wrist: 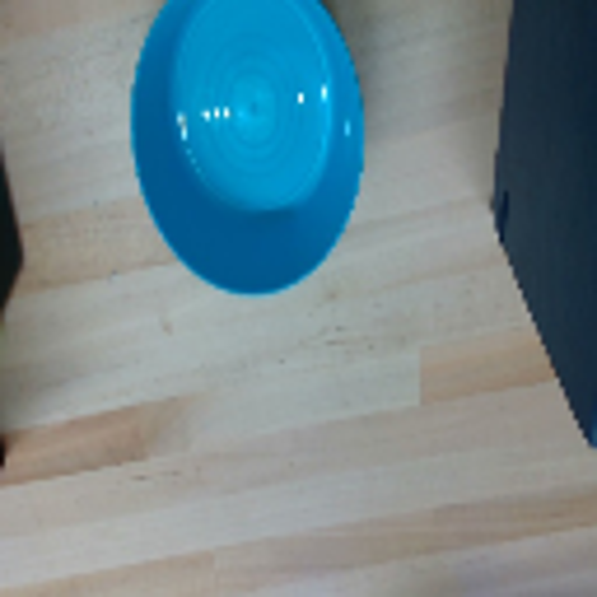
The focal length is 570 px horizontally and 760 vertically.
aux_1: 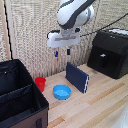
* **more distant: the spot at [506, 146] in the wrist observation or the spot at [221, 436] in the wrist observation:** the spot at [221, 436] in the wrist observation
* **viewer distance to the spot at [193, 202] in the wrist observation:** 13.2 inches
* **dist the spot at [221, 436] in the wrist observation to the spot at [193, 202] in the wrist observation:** 5.1 inches
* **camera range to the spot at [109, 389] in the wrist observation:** 15.0 inches
